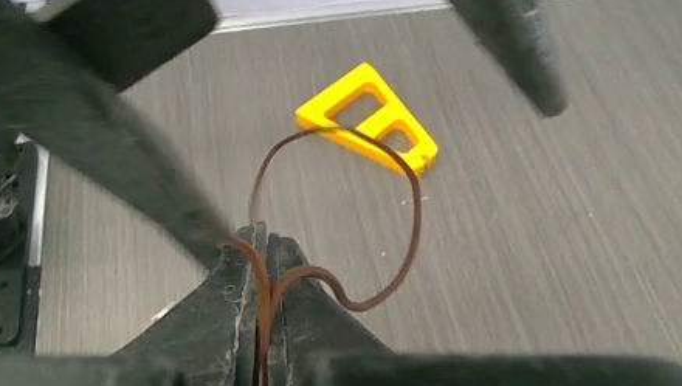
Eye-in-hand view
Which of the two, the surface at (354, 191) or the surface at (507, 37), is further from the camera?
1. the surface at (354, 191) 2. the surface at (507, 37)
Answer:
1
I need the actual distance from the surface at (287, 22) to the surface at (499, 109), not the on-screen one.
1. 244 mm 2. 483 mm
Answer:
1
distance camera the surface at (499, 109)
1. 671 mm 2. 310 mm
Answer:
1
